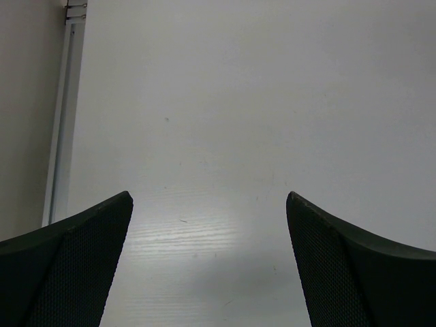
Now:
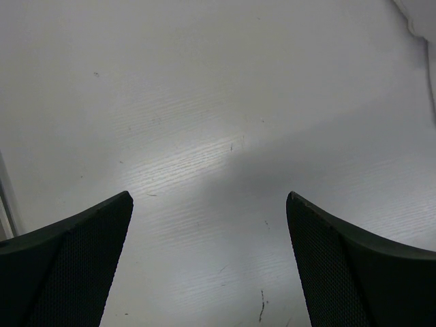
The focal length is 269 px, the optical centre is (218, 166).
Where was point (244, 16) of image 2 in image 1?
[286, 108]
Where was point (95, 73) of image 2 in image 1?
[166, 118]
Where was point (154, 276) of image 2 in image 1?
[163, 295]
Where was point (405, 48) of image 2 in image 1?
[400, 157]
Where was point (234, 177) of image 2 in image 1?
[255, 222]
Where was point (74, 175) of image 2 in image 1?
[123, 188]
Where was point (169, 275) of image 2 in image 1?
[177, 298]
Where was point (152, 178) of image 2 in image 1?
[187, 207]
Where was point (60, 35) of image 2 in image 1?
[149, 87]
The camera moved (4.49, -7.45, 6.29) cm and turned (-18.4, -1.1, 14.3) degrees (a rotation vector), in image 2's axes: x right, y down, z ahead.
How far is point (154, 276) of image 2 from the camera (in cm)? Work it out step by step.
Match in image 1: (163, 295)
Lens distortion: small
With the camera's turn undone = (163, 295) rotated by (18.4, 1.1, -14.3) degrees = (193, 208)
Disparity in y = 208 - 276 = -68 px
Pixels from centre = 208 - 166 = 42 px
Depth = (focal length × move down - pixels from centre × move ahead) / disparity = (269 × (-7.45) - 42 × 6.29) / (-68) = (-2004.05 - 264.18) / (-68) = -2268.23 / (-68) = 33.4 cm
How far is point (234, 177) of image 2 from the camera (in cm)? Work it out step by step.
Match in image 1: (255, 222)
Lens distortion: small
With the camera's turn undone = (255, 222) rotated by (18.4, 1.1, -14.3) degrees = (262, 124)
Disparity in y = 124 - 177 = -53 px
Pixels from centre = 124 - 166 = -42 px
Depth = (focal length × move down - pixels from centre × move ahead) / disparity = (269 × (-7.45) - (-42) × 6.29) / (-53) = (-2004.05 - (-264.18)) / (-53) = -1739.87 / (-53) = 32.8 cm
